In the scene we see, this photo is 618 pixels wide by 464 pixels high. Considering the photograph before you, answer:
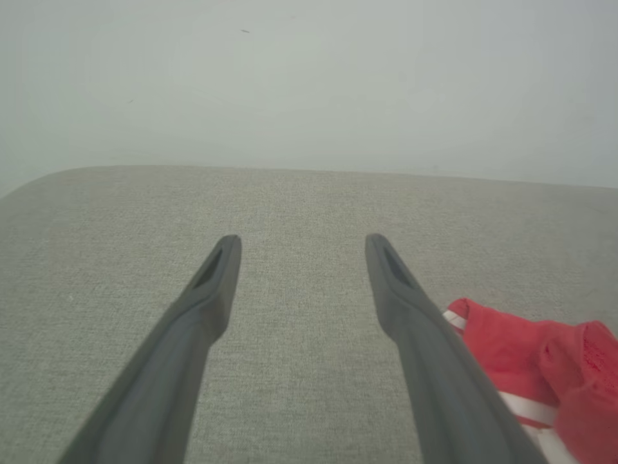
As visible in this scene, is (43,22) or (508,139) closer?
(43,22)

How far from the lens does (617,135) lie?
586 millimetres

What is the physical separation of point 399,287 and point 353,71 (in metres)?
0.530

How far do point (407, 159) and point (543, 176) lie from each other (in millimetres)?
298

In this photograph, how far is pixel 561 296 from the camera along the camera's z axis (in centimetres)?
25.7

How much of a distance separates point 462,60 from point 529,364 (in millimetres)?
503

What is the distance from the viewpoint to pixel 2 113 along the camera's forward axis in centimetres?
56.1

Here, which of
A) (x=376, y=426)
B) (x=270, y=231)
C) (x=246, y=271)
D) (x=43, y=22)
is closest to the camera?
(x=376, y=426)

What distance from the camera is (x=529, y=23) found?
0.479 m

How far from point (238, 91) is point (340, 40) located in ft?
0.626

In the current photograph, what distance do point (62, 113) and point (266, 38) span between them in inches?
15.75

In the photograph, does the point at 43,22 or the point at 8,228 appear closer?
the point at 8,228

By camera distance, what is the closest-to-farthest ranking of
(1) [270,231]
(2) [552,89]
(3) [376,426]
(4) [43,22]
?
(3) [376,426], (1) [270,231], (4) [43,22], (2) [552,89]

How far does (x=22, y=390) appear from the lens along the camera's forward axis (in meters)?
0.182

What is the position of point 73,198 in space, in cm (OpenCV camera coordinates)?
(-27.1, -3.8, 36.1)

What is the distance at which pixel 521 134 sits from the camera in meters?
0.586

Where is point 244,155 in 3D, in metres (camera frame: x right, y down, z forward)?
(-0.124, -0.149, 0.608)

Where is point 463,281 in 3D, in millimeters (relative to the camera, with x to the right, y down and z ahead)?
(130, 41, 266)

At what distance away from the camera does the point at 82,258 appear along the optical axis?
27.1cm

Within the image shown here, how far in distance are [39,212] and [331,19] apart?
1.550 feet

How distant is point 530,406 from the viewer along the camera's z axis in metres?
0.184

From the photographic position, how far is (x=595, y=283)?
27.1cm

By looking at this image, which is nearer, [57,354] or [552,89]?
[57,354]
